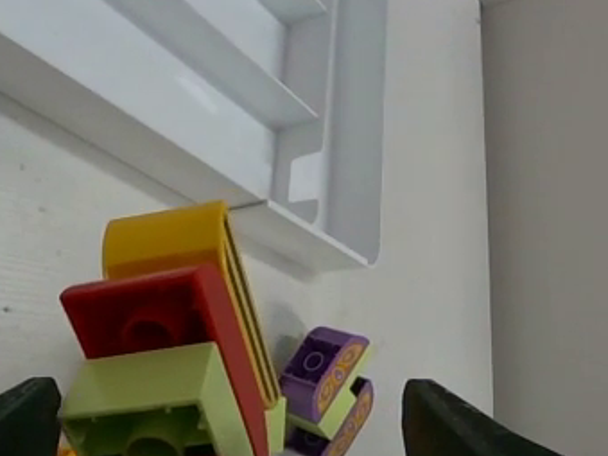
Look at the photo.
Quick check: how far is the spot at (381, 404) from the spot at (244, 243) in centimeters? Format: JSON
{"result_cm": 21.0}
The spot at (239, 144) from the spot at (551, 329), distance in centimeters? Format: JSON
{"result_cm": 53.2}
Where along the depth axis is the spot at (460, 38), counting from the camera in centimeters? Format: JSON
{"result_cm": 83.4}
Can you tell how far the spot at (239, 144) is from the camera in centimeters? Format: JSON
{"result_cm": 43.2}
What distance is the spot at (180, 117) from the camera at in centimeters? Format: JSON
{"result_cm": 39.0}
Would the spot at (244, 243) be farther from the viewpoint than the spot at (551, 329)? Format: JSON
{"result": false}
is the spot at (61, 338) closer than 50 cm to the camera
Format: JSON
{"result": true}
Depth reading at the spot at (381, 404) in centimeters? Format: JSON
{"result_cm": 55.7}
